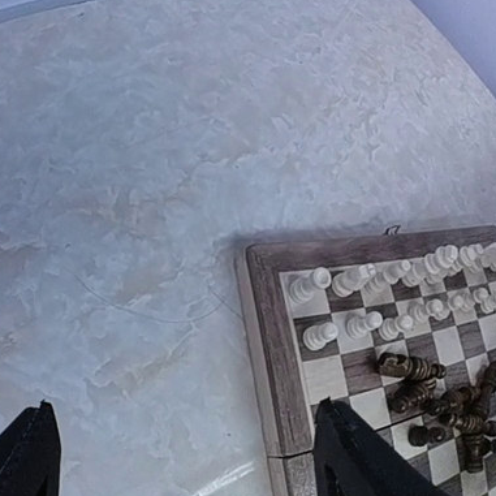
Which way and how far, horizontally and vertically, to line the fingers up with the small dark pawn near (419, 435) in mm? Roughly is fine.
right: 167 millimeters, down: 176 millimeters
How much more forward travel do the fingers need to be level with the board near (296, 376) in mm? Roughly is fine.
~134 millimeters
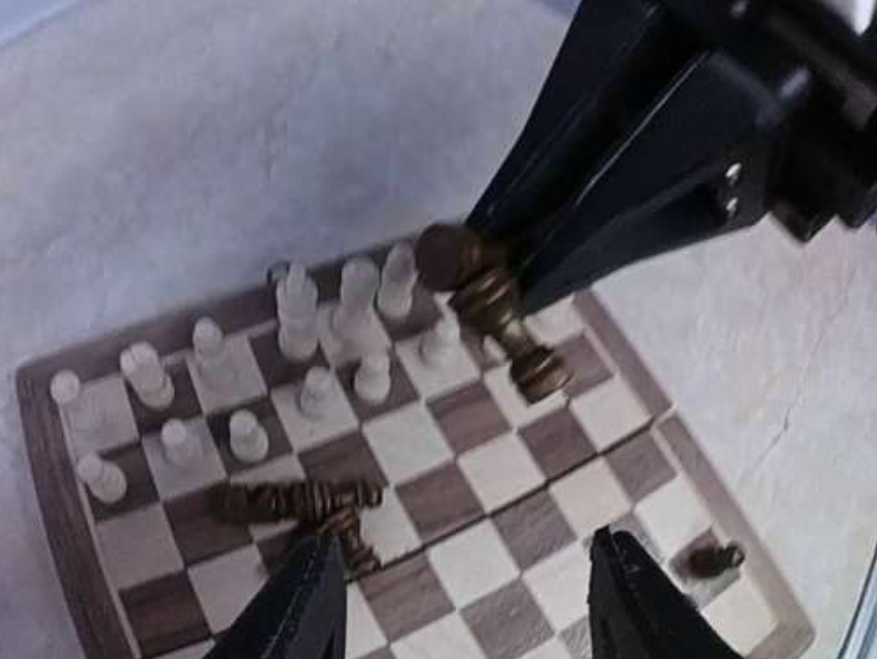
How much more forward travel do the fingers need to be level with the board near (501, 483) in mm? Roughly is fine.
~123 millimeters
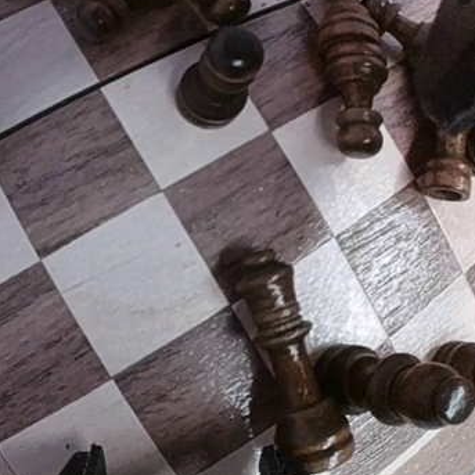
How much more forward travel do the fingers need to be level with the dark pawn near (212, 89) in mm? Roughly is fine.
~38 millimeters
